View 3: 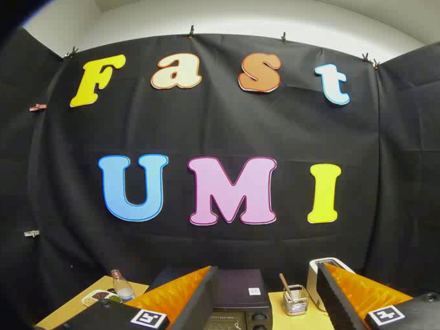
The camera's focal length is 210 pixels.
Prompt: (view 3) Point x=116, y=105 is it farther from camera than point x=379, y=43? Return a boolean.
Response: False

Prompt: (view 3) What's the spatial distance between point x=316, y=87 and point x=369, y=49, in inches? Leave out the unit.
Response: 31.8

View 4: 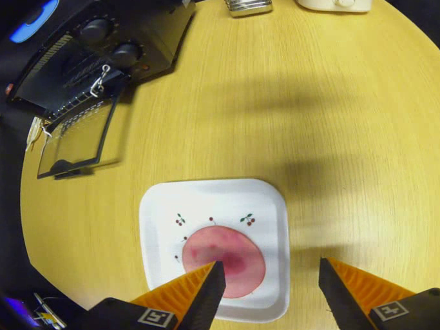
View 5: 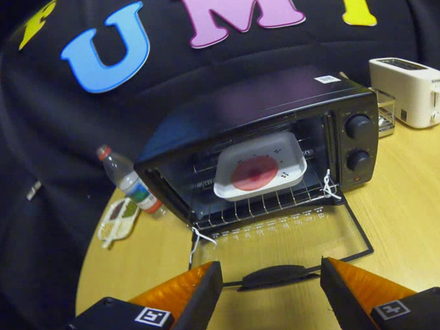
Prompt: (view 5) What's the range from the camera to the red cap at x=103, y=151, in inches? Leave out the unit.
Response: 14.8

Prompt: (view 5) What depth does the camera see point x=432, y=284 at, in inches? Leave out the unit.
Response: 4.6

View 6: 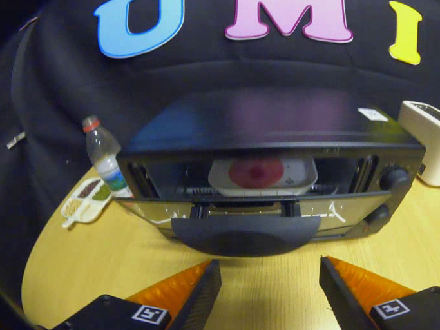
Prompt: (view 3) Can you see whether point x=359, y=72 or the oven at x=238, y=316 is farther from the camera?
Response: point x=359, y=72

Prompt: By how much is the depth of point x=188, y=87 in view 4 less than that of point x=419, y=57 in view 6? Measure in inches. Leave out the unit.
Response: 5.8

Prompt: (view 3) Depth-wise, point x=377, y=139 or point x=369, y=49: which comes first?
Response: point x=377, y=139

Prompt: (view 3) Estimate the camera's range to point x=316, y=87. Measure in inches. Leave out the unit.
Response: 37.6

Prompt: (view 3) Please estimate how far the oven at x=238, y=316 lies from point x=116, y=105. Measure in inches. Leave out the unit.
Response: 41.8

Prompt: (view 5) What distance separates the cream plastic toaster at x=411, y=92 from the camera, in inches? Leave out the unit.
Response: 11.4

